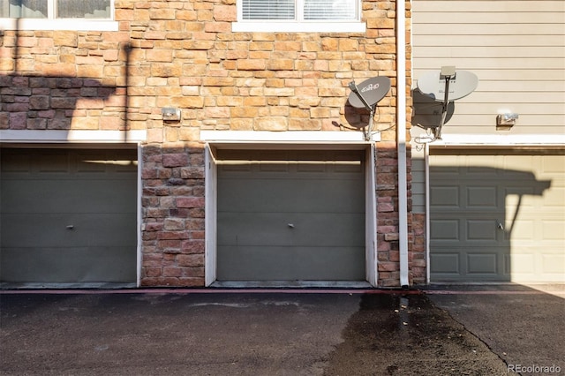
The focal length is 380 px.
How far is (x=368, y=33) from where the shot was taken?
229 inches

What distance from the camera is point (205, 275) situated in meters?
5.73

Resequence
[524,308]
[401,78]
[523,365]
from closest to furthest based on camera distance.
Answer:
1. [523,365]
2. [524,308]
3. [401,78]

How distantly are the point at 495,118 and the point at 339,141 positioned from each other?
103 inches

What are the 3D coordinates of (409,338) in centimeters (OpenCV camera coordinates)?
(132, 157, 392)

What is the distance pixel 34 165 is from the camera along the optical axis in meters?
6.14

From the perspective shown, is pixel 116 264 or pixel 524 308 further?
pixel 116 264

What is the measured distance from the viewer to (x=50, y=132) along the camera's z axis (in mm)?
5641

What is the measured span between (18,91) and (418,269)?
6.74 m

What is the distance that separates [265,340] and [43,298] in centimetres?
350

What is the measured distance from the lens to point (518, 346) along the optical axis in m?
3.71

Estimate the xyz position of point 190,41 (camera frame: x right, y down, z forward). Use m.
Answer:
(-1.41, -2.25, 5.75)

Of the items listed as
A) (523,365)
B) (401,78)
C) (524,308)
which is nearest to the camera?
(523,365)

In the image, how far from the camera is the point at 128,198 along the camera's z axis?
6141mm

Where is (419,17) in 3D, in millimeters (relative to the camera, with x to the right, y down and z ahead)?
(2226, -2770, 6090)

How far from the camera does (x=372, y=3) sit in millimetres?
5812

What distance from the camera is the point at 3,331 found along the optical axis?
4.12 m

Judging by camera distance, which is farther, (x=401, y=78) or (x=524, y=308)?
(x=401, y=78)

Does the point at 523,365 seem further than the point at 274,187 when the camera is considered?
No

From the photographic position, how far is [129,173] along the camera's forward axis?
615 cm

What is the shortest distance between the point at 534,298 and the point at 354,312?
272 centimetres

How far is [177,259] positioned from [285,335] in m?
2.45

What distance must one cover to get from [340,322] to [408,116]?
3.27m
